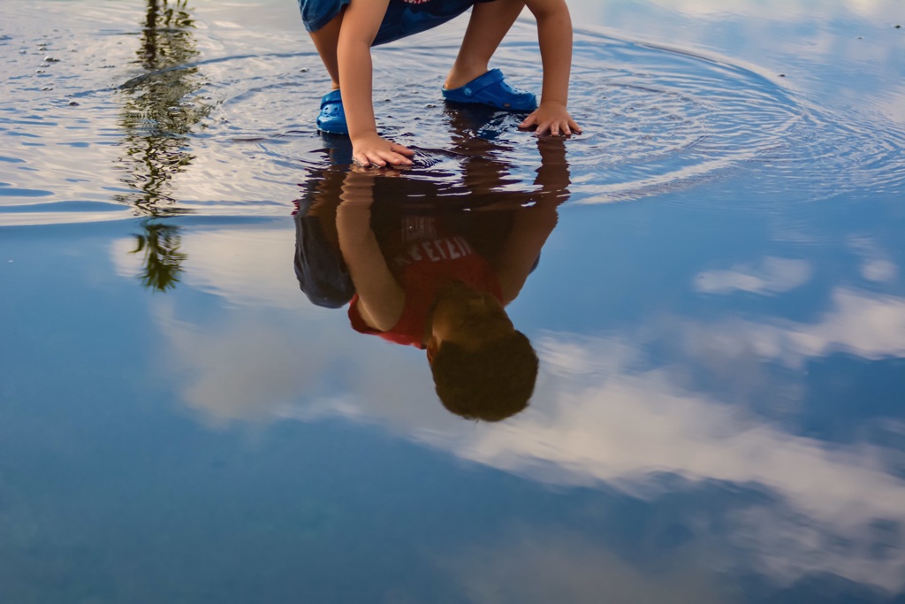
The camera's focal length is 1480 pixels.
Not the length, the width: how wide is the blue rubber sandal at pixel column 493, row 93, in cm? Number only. 6.0
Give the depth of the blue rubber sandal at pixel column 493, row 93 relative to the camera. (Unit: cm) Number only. 239.1
